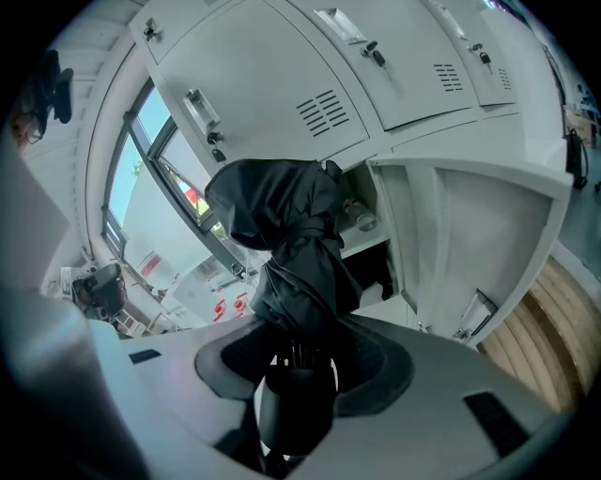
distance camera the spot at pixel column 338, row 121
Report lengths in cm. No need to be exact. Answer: 21 centimetres
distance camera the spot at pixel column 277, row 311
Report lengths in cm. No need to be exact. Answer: 9 centimetres
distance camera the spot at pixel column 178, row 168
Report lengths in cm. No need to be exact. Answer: 100 centimetres
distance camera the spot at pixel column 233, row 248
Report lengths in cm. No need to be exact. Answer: 141 centimetres
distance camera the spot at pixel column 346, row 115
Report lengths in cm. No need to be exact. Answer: 20 centimetres
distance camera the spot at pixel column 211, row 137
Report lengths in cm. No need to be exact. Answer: 22 centimetres
